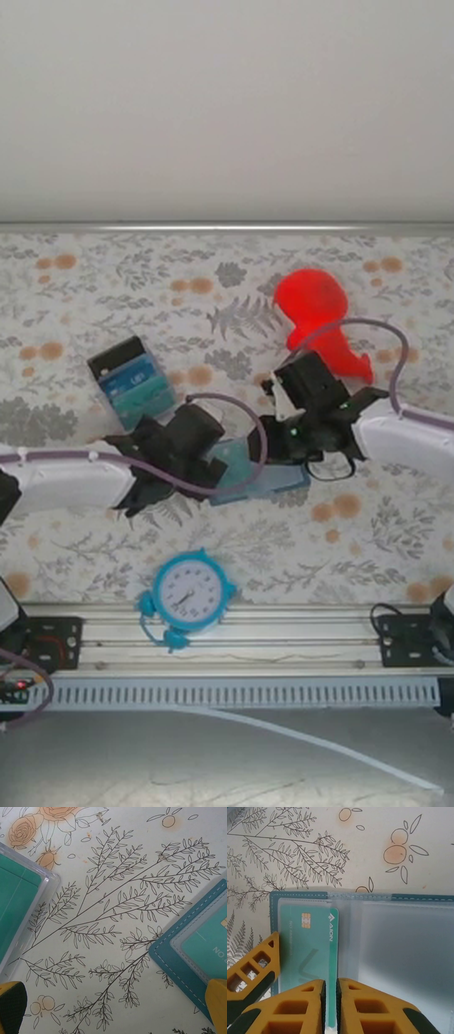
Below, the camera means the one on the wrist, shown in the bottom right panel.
| nearer to lens (pixel column 230, row 906 / pixel column 323, row 839) | pixel column 323, row 839 |
| pixel column 311, row 922 / the teal credit card seen at column 306, row 949 distance | 0.02 meters |
| the teal credit card seen at column 306, row 949 depth estimate | 0.14 meters |
| pixel column 395, row 936 vs pixel column 287, row 945 closest | pixel column 395, row 936 |
| pixel column 407, row 878 depth (from camera) | 0.11 meters |
